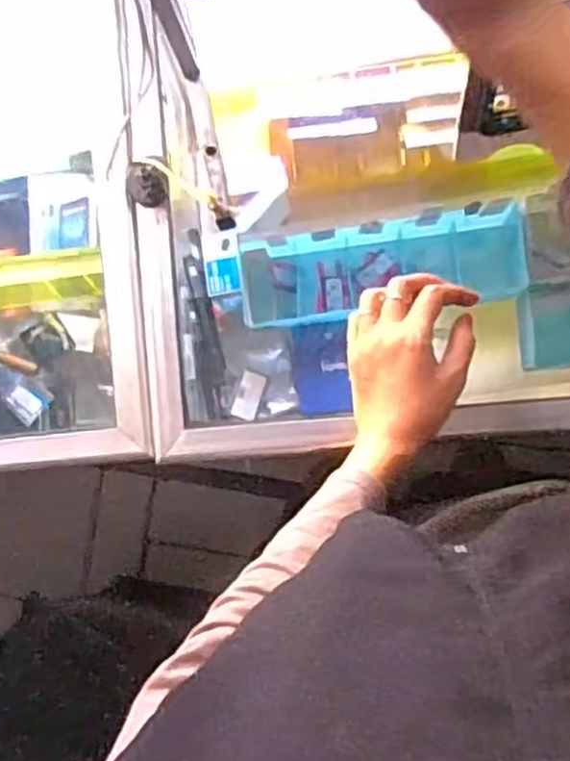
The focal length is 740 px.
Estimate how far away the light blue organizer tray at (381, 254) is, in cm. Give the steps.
Edge pixels: (240, 288), (525, 250)
Real span: about 28.5 cm
Span in the image = sqrt((525 - 240)^2 + (288 - 250)^2) = 288 px
Depth = focal length * real span / span in the image = 740 * 28.5 / 288 = 73.2 cm
